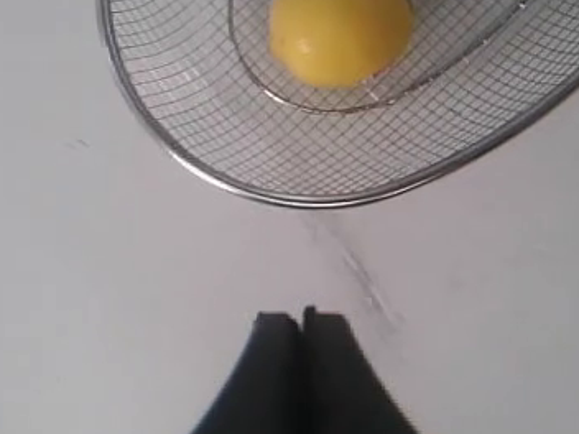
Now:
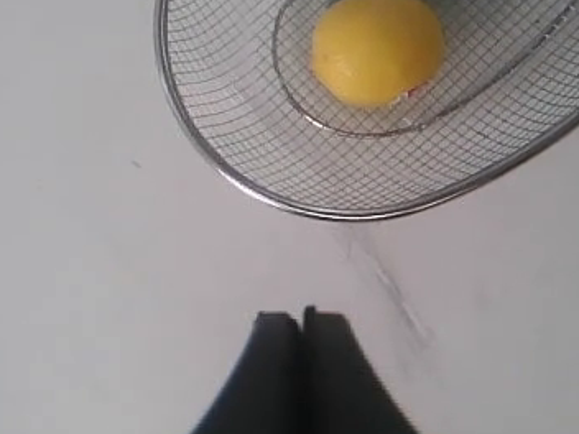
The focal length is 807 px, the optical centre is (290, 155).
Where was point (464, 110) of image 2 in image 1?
[435, 85]
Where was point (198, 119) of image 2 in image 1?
[148, 97]
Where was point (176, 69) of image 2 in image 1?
[123, 43]
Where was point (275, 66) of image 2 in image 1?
[231, 37]
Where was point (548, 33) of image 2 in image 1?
[523, 3]
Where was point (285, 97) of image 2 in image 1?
[243, 71]
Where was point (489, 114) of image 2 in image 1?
[461, 89]
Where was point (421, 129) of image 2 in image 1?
[390, 104]
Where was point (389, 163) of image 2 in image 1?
[355, 142]
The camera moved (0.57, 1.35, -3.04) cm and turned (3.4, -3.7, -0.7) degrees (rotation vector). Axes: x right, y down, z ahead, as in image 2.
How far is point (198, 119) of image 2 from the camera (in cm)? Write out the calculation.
In image 1: (148, 97)
Lens distortion: small
With the camera's turn undone = (148, 97) rotated by (-3.4, 3.7, 0.7) degrees = (202, 144)
Parallax in y = 144 − 119 = 25 px
Pixels from centre = 144 − 155 = -11 px
Depth = (focal length × move down − pixels from centre × move ahead) ÷ parallax = (807 × 1.35 − (-11) × (-3.04)) ÷ 25 = (1089.45 − 33.44) ÷ 25 = 1056.01 ÷ 25 = 42.2 cm
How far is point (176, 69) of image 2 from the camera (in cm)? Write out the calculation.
In image 1: (123, 43)
Lens distortion: small
With the camera's turn undone = (123, 43) rotated by (-3.4, 3.7, 0.7) degrees = (179, 91)
Parallax in y = 91 − 69 = 22 px
Pixels from centre = 91 − 155 = -64 px
Depth = (focal length × move down − pixels from centre × move ahead) ÷ parallax = (807 × 1.35 − (-64) × (-3.04)) ÷ 22 = (1089.45 − 194.56) ÷ 22 = 894.89 ÷ 22 = 40.7 cm
